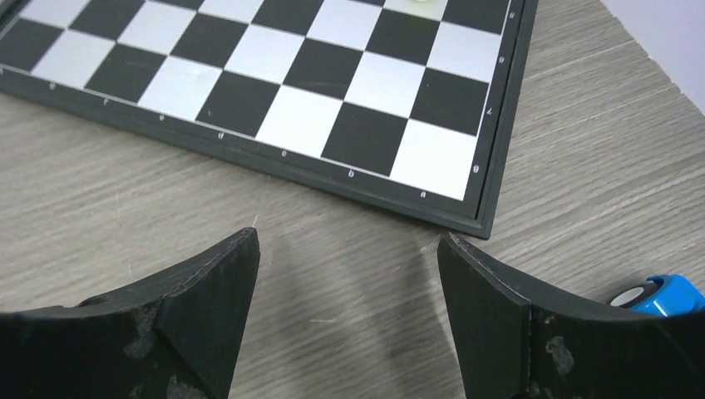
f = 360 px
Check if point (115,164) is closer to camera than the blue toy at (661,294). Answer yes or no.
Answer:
no
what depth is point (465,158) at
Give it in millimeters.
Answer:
175 millimeters
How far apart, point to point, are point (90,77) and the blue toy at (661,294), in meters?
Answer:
0.295 meters
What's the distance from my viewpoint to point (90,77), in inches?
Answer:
7.8 inches
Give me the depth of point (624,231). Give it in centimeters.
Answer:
18.1 centimeters
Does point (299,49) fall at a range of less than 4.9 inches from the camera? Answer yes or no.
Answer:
no
